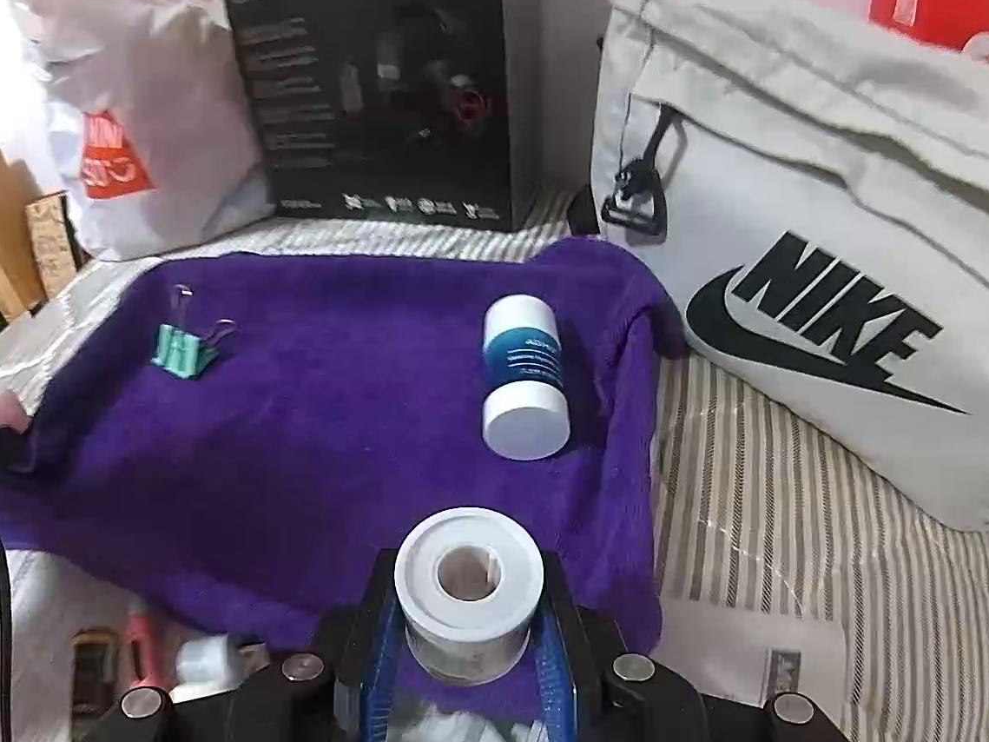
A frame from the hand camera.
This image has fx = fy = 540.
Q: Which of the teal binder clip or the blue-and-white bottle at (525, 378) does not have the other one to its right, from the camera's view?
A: the blue-and-white bottle
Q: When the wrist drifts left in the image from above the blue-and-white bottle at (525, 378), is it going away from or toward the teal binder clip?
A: toward
